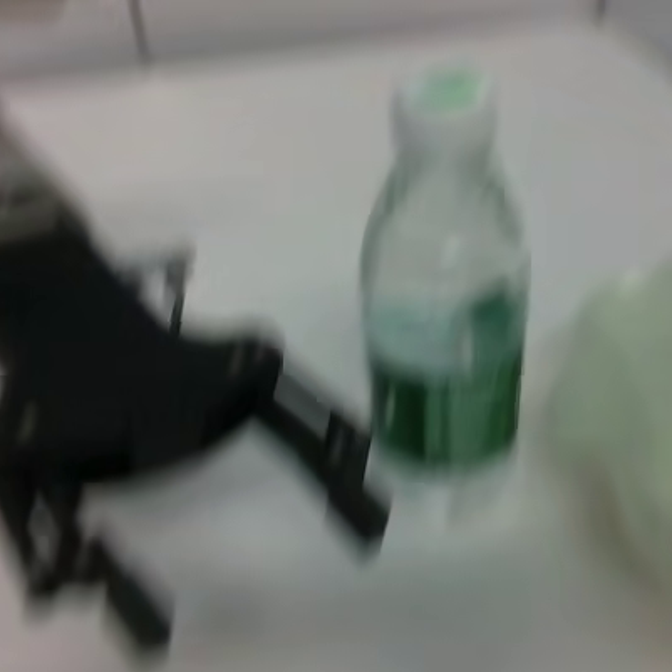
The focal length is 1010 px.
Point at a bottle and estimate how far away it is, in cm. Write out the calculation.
Location: (444, 357)
Endpoints: (445, 71), (445, 468)
Size in the image = 468 - 71 = 397 px
Physical size ~ 14.1 cm
Depth = focal length * physical size / size in the image = 1010 * 14.1 / 397 = 35.9 cm
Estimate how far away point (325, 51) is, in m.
0.778
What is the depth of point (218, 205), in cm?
59.1
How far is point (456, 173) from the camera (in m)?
0.316
